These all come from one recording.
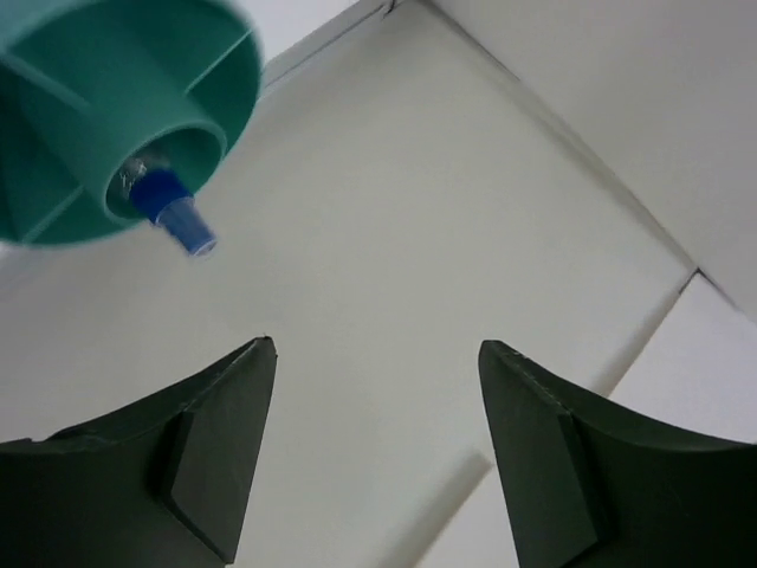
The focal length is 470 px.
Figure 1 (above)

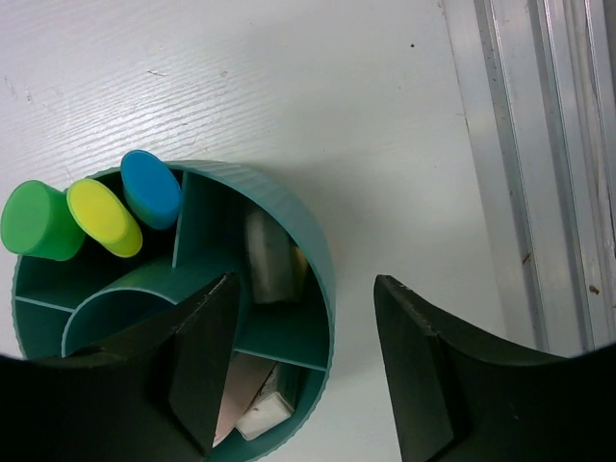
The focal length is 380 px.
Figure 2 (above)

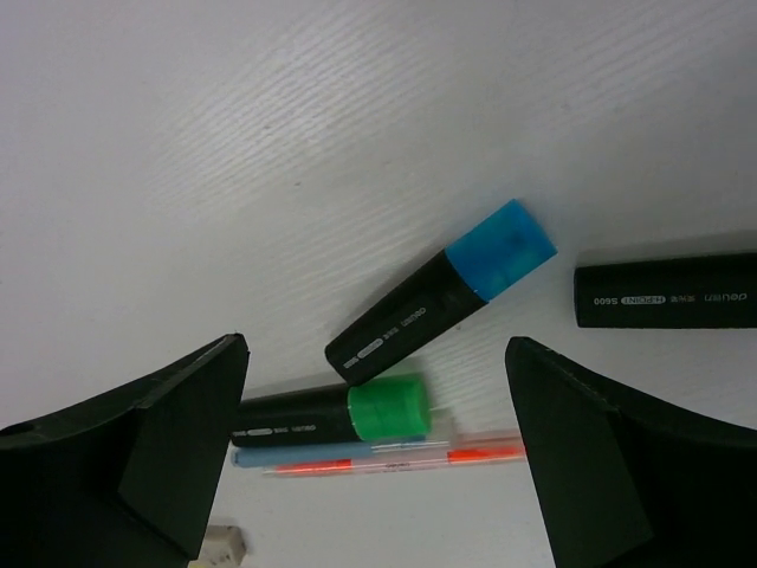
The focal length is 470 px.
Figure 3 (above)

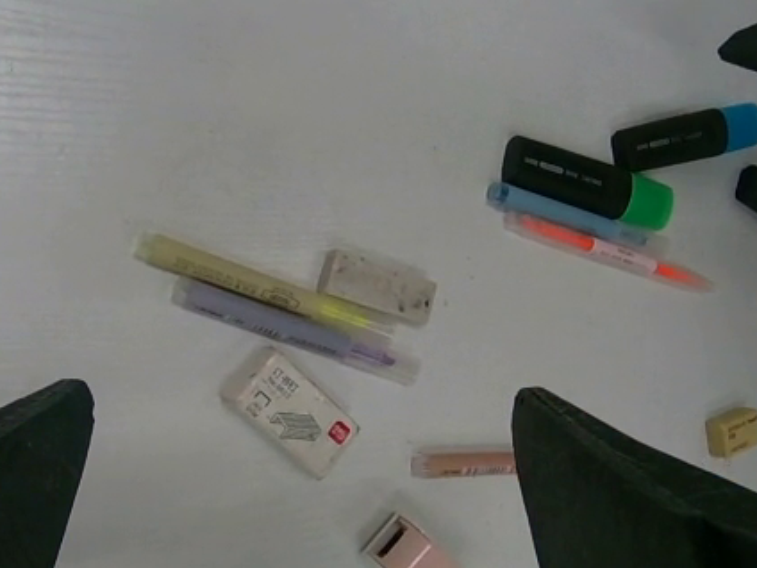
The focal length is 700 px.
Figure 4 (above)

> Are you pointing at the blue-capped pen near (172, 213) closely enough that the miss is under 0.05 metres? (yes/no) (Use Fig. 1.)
no
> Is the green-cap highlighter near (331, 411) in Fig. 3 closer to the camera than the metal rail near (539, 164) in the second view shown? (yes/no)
yes
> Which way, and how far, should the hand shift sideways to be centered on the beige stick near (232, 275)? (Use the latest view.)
0.032 metres left
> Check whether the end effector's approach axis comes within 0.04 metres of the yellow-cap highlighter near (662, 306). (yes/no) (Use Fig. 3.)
no
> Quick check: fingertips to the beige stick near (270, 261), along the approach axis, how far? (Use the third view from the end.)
0.033 metres
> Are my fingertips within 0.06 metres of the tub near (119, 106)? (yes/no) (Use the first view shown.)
no
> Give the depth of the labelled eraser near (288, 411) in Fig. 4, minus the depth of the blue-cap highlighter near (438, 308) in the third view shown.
0.114 metres
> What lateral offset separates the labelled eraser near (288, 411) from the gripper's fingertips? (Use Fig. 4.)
0.009 metres left
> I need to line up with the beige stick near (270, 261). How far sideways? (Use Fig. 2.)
0.017 metres left
